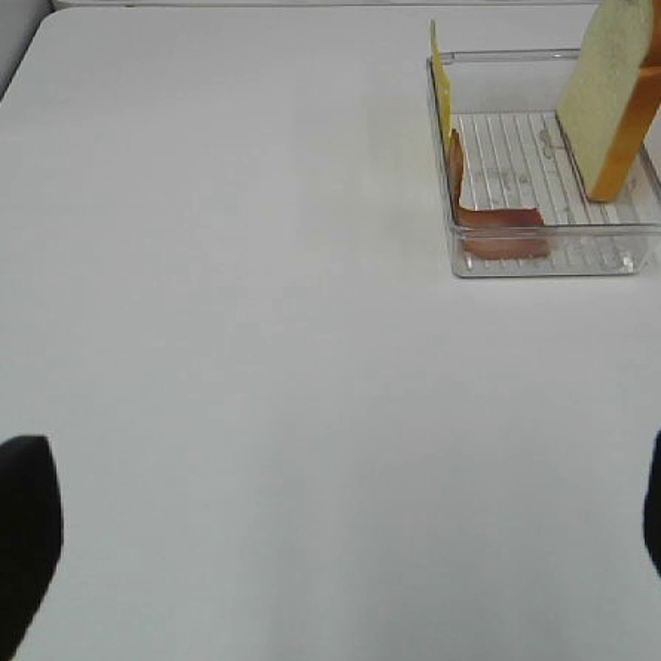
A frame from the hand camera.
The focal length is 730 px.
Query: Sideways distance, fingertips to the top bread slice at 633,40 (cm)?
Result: Right 17.7 cm.
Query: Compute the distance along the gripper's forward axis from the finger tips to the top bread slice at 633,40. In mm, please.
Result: 373 mm.
